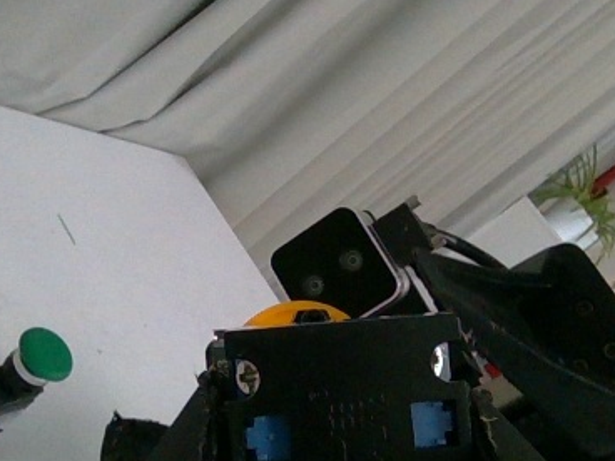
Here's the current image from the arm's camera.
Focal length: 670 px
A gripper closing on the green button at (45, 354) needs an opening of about 3.7 centimetres.
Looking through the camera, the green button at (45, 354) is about 41.0 centimetres away.
